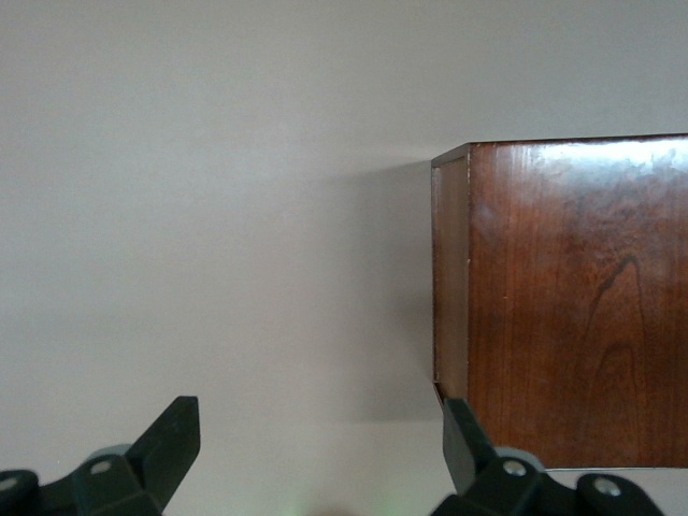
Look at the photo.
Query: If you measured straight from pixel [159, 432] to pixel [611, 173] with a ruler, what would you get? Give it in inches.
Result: Approximately 16.8 inches.
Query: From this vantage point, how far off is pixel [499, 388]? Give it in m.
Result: Pixel [499, 388] sits about 0.428 meters away.
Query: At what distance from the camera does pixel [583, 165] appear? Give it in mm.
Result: Maybe 390 millimeters.
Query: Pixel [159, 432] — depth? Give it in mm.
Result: Maybe 128 millimeters.
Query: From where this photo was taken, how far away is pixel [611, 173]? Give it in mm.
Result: Looks like 391 millimeters.
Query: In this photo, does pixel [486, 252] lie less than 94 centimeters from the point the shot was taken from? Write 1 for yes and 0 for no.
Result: 1
